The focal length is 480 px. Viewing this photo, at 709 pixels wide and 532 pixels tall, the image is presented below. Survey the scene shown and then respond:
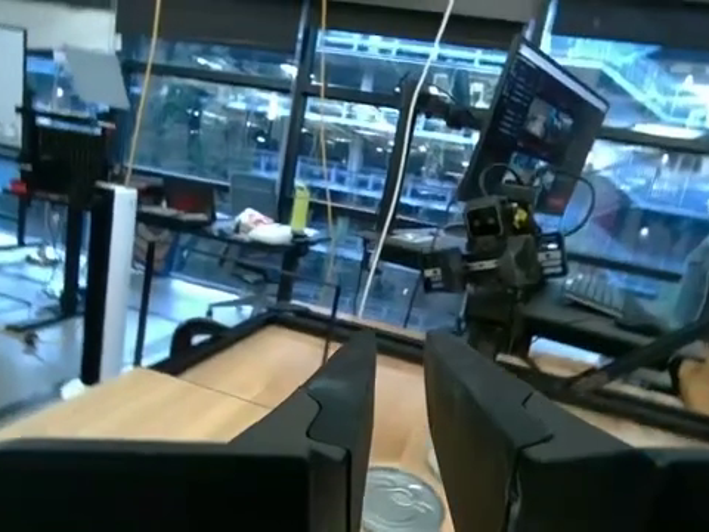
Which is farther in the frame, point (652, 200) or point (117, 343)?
point (652, 200)

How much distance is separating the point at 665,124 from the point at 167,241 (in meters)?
3.537

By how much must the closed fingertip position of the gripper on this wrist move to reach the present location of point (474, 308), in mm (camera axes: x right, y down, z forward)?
(178, 46, 640)

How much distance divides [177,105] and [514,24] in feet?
7.927

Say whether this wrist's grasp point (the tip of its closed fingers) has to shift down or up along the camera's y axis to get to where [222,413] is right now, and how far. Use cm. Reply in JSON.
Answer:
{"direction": "down", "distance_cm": 11.4}

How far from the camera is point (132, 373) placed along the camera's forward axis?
0.478m

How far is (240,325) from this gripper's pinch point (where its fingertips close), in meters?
0.664

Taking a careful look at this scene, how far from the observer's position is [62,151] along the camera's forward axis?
2.227 meters

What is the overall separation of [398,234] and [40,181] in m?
1.959

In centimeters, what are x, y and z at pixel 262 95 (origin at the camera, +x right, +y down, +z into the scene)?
(-66.0, -122.0, 343.0)

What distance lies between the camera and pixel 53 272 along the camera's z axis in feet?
11.518

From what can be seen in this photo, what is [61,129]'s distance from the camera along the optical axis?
7.296ft

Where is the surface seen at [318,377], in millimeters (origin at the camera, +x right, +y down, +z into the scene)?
(-6, 19, 81)

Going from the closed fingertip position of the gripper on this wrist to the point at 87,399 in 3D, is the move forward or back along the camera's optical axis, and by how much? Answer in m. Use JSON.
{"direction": "forward", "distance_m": 0.308}

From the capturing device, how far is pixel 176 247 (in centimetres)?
372.7

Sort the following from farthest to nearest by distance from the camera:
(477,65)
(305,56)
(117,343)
(305,56) > (477,65) > (117,343)

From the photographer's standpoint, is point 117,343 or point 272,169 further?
point 272,169

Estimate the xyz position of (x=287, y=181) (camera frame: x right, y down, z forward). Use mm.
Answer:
(-481, -607, 3438)

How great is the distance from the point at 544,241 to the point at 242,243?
5.912ft

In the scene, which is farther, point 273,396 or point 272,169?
point 272,169

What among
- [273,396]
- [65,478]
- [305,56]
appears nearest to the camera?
[65,478]

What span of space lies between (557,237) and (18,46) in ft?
14.223

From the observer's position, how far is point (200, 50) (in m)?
3.462

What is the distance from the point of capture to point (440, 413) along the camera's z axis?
0.302 feet

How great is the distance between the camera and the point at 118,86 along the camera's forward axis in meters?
3.413

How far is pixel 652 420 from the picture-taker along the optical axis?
0.681 metres

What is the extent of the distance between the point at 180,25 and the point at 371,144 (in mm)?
1637
